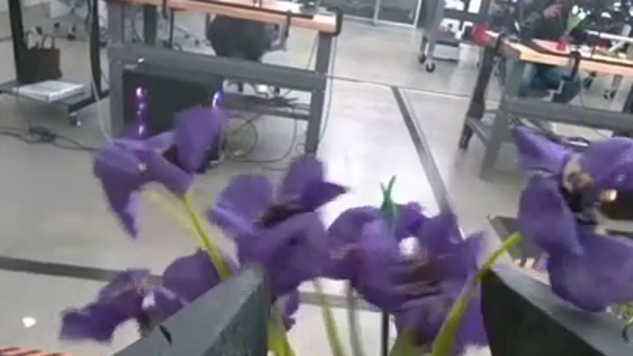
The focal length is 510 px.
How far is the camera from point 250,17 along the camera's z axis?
8.603ft

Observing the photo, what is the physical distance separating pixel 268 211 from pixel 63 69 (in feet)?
12.959

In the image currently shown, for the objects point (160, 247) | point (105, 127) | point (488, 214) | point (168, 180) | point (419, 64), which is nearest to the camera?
point (168, 180)

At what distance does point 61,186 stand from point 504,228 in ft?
7.269

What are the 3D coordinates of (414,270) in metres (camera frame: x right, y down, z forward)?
(0.022, 0.021, 0.112)

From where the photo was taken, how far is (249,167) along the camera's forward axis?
2.747m

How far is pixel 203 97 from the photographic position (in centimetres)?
260.3

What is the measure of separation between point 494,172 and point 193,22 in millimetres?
2109

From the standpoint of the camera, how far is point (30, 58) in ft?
10.549

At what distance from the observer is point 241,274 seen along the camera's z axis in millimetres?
97

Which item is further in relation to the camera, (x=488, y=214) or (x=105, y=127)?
(x=105, y=127)

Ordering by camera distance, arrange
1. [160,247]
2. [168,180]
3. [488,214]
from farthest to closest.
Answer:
[488,214] > [160,247] > [168,180]

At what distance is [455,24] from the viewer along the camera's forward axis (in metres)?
5.780

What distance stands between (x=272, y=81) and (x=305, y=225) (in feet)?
9.015

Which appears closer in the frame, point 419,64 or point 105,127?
point 105,127

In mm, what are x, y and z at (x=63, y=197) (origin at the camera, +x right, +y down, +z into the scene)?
(-1151, 91, 2334)

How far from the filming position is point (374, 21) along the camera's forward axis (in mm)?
5751

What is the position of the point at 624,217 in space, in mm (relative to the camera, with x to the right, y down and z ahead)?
(1835, 237, 2915)

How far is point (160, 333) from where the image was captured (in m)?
0.072

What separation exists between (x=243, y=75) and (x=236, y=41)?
0.226 m

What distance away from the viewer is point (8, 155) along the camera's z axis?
2.640 m

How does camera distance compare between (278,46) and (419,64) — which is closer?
(278,46)

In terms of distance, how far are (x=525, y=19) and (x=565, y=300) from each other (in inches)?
140.15
